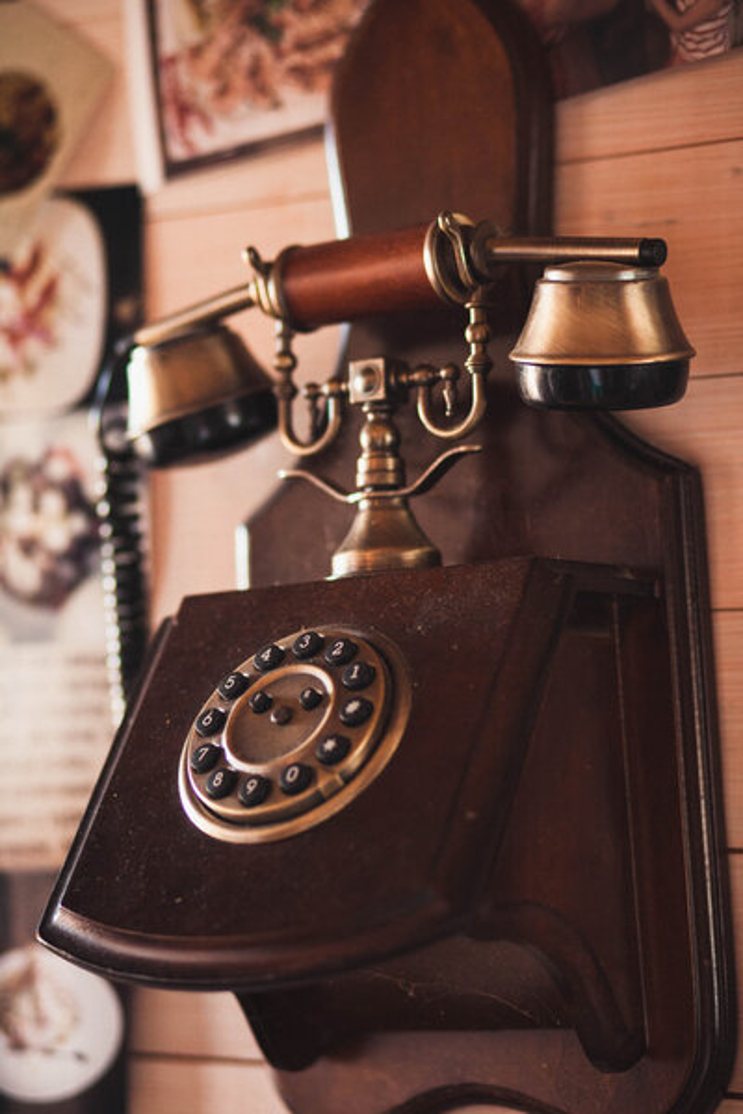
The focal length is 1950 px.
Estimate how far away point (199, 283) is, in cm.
97.6
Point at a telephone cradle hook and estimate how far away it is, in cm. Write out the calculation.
Location: (385, 520)
Opposite edges: (333, 554), (482, 446)
Size in pixels = √((482 - 333)² + (554 - 446)²) = 184 px
Actual size ≈ 7.6 cm
Distance from the camera = focal length · actual size / size in pixels = 1950 · 7.6 / 184 = 80.5 cm
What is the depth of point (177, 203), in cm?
97.9
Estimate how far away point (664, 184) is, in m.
0.857
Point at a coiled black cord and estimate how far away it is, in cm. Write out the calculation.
Location: (121, 531)
Opposite edges: (117, 342), (117, 721)
Size in pixels = 721 - 342 = 379 px
Actual size ≈ 18.3 cm
Distance from the camera = focal length · actual size / size in pixels = 1950 · 18.3 / 379 = 94.2 cm
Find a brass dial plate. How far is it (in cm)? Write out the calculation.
Location: (294, 734)
Opposite edges: (192, 819), (394, 648)
Size in pixels = √((394 - 192)² + (819 - 648)²) = 265 px
Actual size ≈ 9.9 cm
Distance from the camera = focal length · actual size / size in pixels = 1950 · 9.9 / 265 = 72.8 cm
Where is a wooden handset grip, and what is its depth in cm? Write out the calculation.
Location: (355, 277)
Opposite edges: (281, 290), (424, 266)
Size in pixels = √((424 - 281)² + (290 - 266)²) = 145 px
Actual size ≈ 6.1 cm
Distance from the camera = focal length · actual size / size in pixels = 1950 · 6.1 / 145 = 82.0 cm
